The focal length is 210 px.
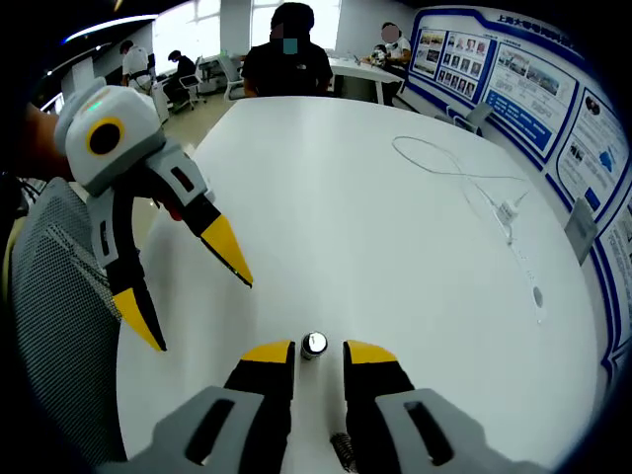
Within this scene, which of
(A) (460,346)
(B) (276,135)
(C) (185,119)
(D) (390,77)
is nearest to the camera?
(A) (460,346)

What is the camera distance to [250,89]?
0.872m

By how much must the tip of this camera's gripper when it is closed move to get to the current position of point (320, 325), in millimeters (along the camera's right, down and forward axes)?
(-4, 8, 46)

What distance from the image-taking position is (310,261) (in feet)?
0.682

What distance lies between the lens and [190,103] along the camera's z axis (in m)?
2.643

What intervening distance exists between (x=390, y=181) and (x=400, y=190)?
2.2cm

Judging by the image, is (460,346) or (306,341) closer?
(306,341)

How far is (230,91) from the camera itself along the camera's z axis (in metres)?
1.610

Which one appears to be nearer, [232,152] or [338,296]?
[338,296]

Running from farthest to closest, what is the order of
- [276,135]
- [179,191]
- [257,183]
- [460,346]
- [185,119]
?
1. [185,119]
2. [276,135]
3. [257,183]
4. [460,346]
5. [179,191]

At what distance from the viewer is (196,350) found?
0.143m

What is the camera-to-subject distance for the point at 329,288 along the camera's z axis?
7.58 inches

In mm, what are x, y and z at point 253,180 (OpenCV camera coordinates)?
(-94, -90, 274)

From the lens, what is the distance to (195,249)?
0.662ft

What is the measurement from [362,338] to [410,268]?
95mm

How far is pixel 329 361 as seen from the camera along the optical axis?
0.502 ft

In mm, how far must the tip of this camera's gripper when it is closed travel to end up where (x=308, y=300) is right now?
61

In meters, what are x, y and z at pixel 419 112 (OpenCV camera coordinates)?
(1.719, -2.294, 2.780)

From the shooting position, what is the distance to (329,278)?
0.650ft

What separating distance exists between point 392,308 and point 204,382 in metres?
0.185

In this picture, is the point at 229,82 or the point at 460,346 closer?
the point at 460,346

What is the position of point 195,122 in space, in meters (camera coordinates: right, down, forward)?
(-1.719, -1.675, 2.134)

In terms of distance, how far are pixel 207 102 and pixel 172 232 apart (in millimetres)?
4042

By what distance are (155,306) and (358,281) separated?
8.36 inches

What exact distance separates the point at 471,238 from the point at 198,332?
359mm

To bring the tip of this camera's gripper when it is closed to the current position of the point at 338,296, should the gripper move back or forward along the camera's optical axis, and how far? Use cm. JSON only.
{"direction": "forward", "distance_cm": 6.3}

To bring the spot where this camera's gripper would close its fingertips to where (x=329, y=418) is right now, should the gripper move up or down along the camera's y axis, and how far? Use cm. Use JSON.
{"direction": "down", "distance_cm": 7.7}
